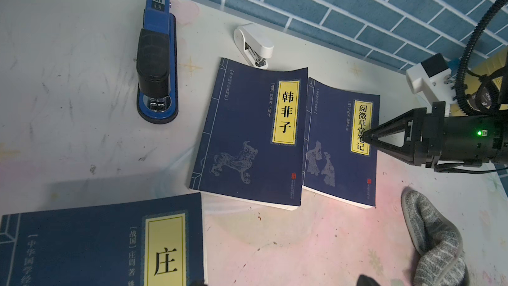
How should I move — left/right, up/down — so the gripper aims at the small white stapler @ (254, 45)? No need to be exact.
left by 39 millimeters, up by 93 millimeters
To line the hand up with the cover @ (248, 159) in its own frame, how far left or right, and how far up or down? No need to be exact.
left by 42 millimeters, down by 27 millimeters
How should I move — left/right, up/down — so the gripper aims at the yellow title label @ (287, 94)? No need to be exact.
right by 8 millimeters, up by 34 millimeters
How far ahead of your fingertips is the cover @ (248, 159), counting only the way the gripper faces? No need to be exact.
170 millimeters
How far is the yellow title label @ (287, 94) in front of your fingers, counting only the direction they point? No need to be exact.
241 millimeters
